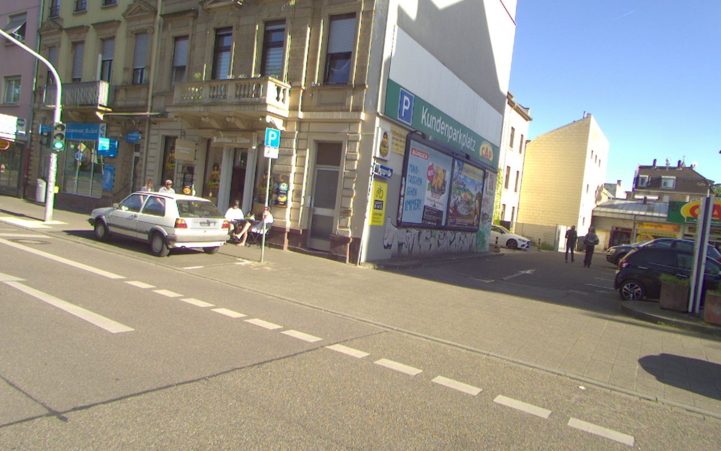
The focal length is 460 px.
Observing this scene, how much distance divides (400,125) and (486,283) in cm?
512

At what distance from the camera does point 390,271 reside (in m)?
12.8

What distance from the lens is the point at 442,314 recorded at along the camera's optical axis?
324 inches

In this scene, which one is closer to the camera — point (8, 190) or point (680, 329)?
point (680, 329)

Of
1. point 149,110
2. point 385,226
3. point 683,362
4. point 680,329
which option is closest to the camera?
point 683,362

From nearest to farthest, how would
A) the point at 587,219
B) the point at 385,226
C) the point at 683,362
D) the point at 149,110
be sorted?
the point at 683,362
the point at 385,226
the point at 149,110
the point at 587,219

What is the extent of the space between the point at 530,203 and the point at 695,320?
3727 centimetres

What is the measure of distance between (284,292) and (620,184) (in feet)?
244

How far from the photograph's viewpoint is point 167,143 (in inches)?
718

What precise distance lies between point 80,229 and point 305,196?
6.97 metres

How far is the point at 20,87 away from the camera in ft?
80.3

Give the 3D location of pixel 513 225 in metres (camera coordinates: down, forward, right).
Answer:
(0.00, 37.27, 12.56)

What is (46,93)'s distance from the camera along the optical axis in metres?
21.7

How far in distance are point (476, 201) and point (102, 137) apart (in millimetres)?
16333

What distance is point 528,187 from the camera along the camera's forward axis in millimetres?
44974

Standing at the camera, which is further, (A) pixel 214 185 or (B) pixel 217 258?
(A) pixel 214 185

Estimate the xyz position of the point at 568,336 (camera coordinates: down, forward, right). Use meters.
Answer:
(1.76, 7.45, 3.41)

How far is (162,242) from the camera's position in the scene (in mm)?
10889

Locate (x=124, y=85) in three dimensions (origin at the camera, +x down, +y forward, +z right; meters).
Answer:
(-5.55, 19.46, -9.68)

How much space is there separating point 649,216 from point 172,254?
47626mm

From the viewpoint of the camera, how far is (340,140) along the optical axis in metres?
13.5

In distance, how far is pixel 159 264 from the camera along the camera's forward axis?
10.3m

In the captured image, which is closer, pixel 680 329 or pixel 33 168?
pixel 680 329
